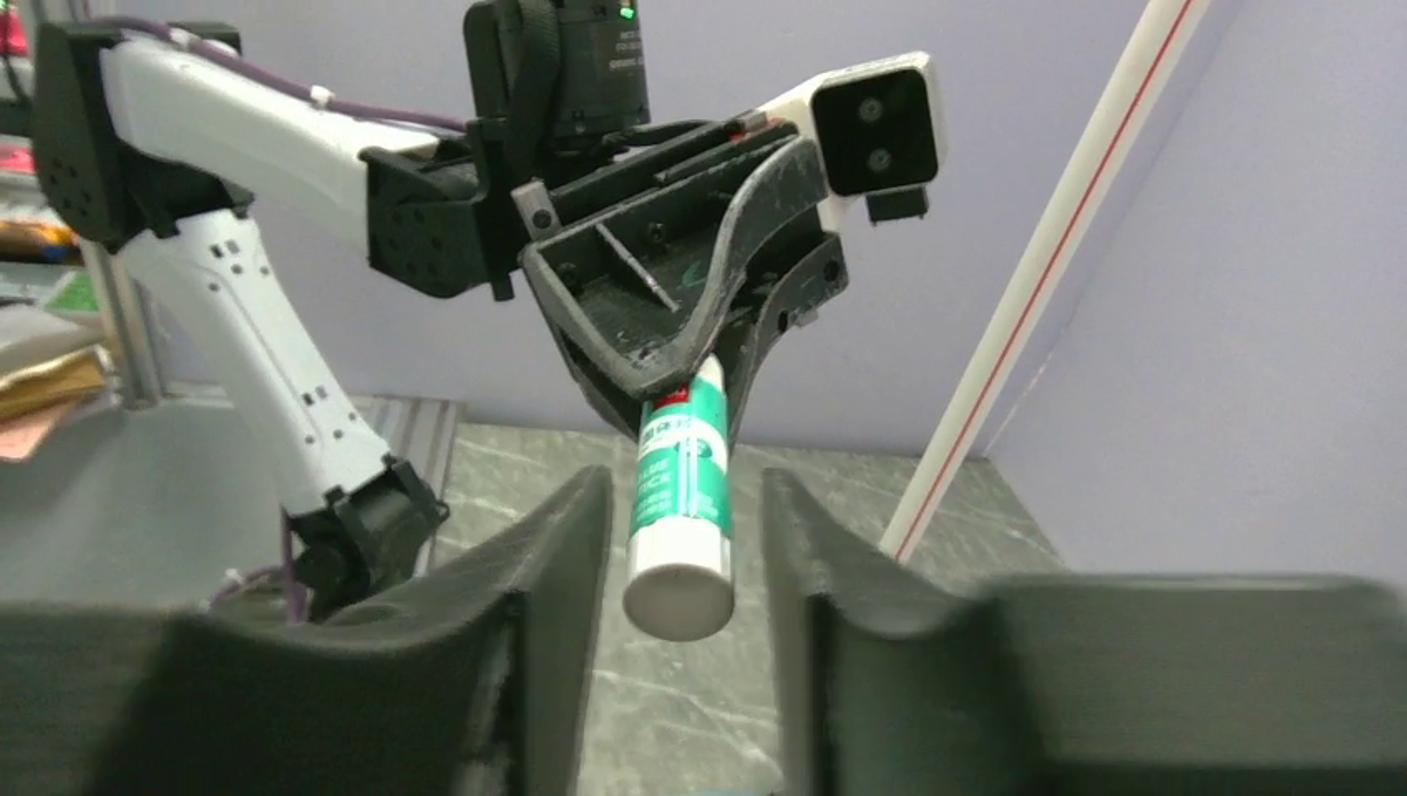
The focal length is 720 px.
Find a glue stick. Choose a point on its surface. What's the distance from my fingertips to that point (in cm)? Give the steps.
Where the fingertips would meet: at (688, 485), depth ≈ 14.9 cm
Glue stick: at (681, 523), depth ≈ 12.7 cm
Ahead = object depth − fingertip depth = 12.7 − 14.9 = -2.2 cm
Right of the fingertips ≈ 0.0 cm
Down from the fingertips ≈ 0.4 cm
Distance = √(ahead² + right² + down²) = √((-2.2)² + 0.0² + 0.4²) = 2.2 cm
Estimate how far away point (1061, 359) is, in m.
0.921
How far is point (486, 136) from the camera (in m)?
0.291
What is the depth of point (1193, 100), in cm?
76.8
